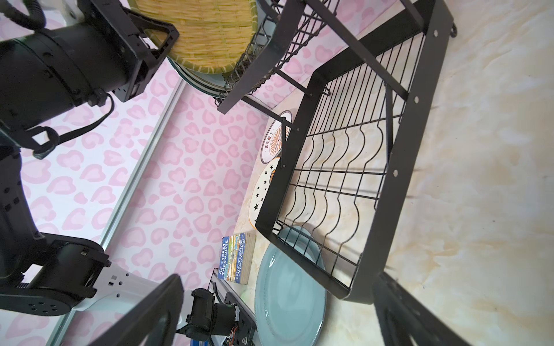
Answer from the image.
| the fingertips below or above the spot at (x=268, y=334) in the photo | above |
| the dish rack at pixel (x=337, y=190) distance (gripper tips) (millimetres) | 313 |
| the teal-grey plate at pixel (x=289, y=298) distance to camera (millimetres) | 381 |
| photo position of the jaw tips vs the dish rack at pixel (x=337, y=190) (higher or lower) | lower |
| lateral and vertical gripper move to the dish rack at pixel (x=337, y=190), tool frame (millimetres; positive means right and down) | (126, 111) |
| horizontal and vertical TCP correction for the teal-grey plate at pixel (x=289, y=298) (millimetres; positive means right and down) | (31, 288) |
